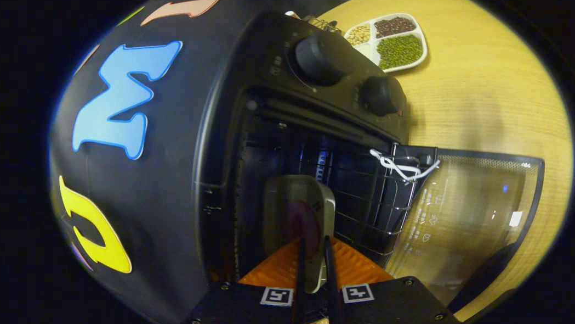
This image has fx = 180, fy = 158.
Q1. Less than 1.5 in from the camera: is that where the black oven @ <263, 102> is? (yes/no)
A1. no

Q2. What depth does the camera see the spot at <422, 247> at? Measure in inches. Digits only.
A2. 5.0

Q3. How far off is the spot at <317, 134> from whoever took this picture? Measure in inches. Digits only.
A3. 4.3

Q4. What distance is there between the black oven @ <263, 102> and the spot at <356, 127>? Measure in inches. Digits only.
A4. 2.8

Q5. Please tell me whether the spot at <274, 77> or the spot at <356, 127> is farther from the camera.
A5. spot at <356, 127>

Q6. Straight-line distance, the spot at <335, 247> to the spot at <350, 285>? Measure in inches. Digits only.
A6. 2.2

